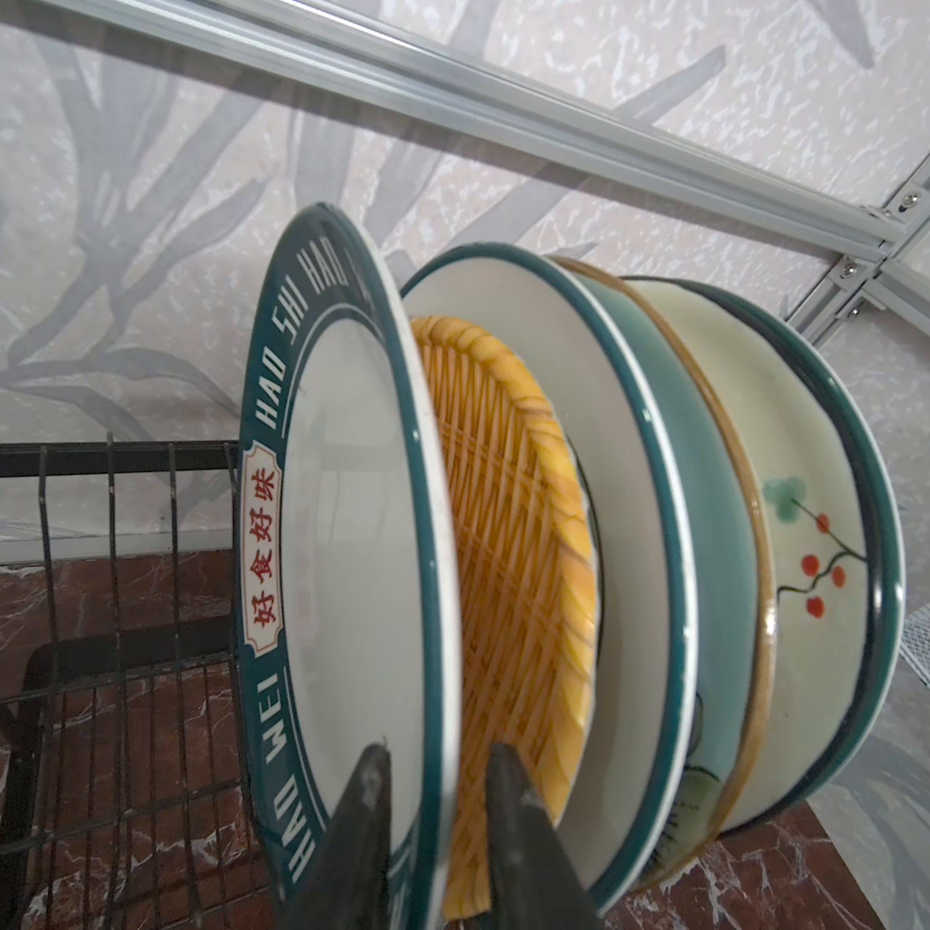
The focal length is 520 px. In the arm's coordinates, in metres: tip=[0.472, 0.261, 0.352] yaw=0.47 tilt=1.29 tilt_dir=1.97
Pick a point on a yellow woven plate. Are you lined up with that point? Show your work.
Yellow woven plate: at (526, 553)
Going straight down, the gripper lands at: (438, 765)
Error right in the picture ≈ 0.022 m
Error up in the picture ≈ 0.047 m
Picture right, in the arm's axes = (cos(yaw), sin(yaw)) = (cos(0.47), sin(0.47)) = (0.892, 0.453)
Picture up, in the arm's axes = (-sin(yaw), cos(yaw)) = (-0.453, 0.892)
Move = error right × picture right + error up × picture up = 0.022 × (0.892, 0.453) + 0.047 × (-0.453, 0.892) = (-0.002, 0.052) m
Target = tip + move = (0.472, 0.261) + (-0.002, 0.052) = (0.470, 0.313) m
Distance to move = √((-0.002)² + 0.052²) = 0.052 m
Lined up (within 0.02 m)? 0.052 ≥ 0.02, so no
